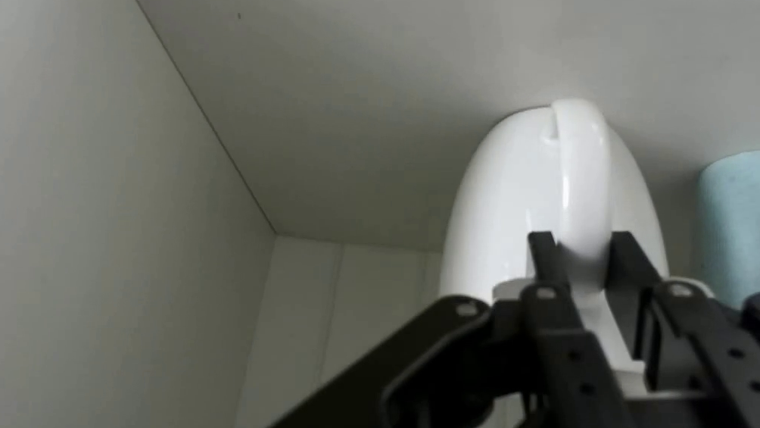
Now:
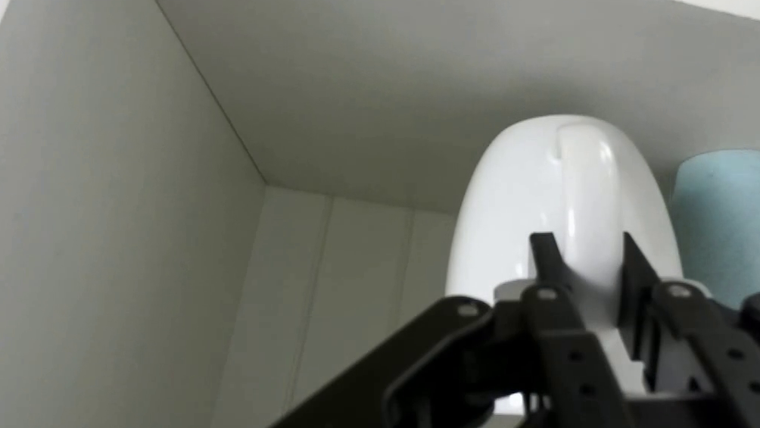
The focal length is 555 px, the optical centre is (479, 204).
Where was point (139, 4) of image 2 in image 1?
[137, 27]
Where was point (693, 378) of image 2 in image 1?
on the gripper
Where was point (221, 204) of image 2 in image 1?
[226, 248]
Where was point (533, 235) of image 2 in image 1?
moved
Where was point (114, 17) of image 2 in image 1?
[110, 35]
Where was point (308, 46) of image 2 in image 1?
[307, 66]
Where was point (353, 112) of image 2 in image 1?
[356, 140]
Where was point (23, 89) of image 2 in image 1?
[8, 91]
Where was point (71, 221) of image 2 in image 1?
[58, 241]
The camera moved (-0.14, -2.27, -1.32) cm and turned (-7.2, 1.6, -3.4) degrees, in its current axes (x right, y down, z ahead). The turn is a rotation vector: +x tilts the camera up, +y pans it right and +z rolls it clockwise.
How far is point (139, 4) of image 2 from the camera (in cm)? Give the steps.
Same point in image 1: (137, 27)
Lens distortion: small
Corrected for the turn = (137, 27) rotated by (7.2, -1.6, 3.4) degrees = (110, -80)
Parallax in y = -80 − 4 = -84 px
Pixels from centre = -80 − 204 = -284 px
Depth = (focal length × move down − pixels from centre × move ahead) ÷ parallax = (555 × (-2.27) − (-284) × (-1.32)) ÷ (-84) = (-1259.85 − 374.88) ÷ (-84) = -1634.73 ÷ (-84) = 19.5 cm
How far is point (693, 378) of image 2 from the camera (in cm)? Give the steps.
Same point in image 1: it moves with the camera, so can't triangulate
Depth by eye ≈ 9.8 cm
